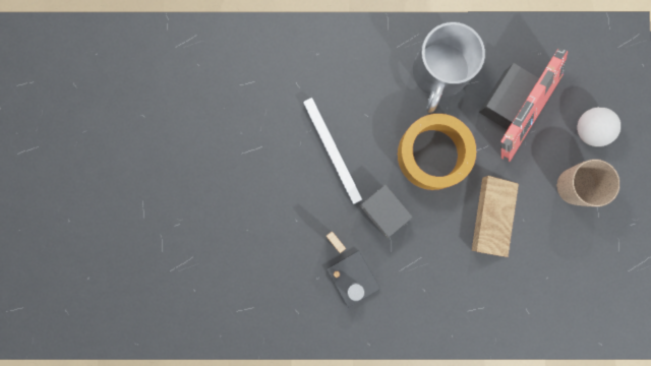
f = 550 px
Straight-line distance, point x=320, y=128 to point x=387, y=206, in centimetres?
15.2cm

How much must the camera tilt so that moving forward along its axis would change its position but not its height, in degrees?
85°

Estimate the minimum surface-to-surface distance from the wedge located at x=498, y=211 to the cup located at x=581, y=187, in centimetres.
5.8cm

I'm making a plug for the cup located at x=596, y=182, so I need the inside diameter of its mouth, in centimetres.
6.3cm

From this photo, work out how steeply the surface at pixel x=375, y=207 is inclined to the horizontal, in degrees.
0°

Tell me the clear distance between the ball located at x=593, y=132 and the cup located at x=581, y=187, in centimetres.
2.9cm

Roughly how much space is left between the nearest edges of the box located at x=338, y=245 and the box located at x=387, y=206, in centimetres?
5.7cm

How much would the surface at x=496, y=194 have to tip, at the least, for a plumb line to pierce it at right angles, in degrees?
28°

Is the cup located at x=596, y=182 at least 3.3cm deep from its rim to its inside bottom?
yep

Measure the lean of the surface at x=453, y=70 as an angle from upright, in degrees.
90°

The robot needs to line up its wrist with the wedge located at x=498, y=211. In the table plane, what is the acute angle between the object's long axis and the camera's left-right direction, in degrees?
80°

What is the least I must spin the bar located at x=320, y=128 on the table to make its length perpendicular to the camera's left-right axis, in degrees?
25°

